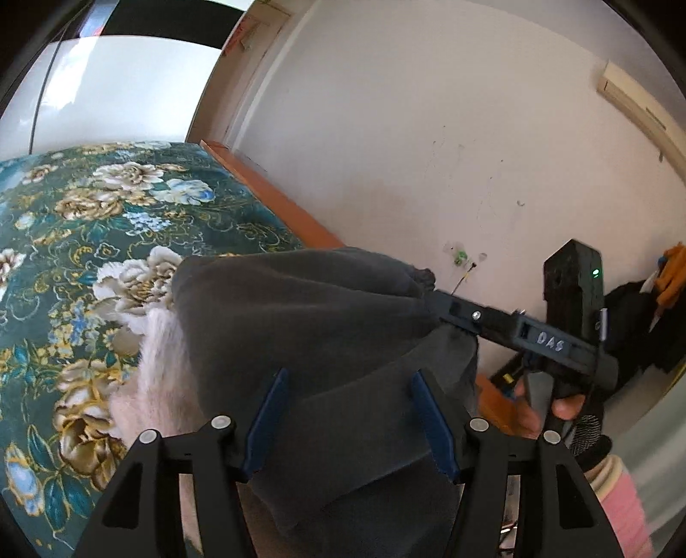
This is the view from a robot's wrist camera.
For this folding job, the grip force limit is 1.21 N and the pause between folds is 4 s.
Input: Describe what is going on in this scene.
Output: A gripper is holding up a piece of soft fabric beside a bed with a floral cover. Another hand-held gripper device is at the right, gripping the fabric's upper corner. A plain wall with a socket-like fitting is behind them, and more clothes or cloths hang at the far right.
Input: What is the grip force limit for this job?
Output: The grip force limit is 1.21 N.
Input: How far away does the dark grey fleece garment at [309, 326] sit from the point where this was shot? Round it. Write numbers in words.
Output: thirteen centimetres
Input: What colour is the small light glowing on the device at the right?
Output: The small light is green.
Input: In this picture, how far from the camera is the surface at [528, 432]? Round it. Write numbers in words.
Output: fifteen centimetres
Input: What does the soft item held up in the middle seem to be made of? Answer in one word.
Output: Fabric
